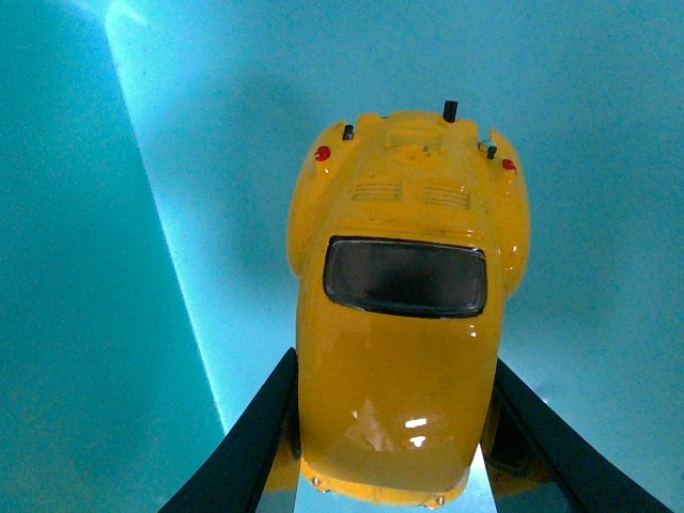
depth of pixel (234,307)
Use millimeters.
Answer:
147
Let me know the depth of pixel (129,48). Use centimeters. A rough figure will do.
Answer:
14
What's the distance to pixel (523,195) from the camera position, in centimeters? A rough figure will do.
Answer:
8
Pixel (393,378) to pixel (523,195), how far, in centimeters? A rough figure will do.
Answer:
4
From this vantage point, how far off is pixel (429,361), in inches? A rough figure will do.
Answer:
3
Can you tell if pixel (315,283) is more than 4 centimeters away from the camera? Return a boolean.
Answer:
true
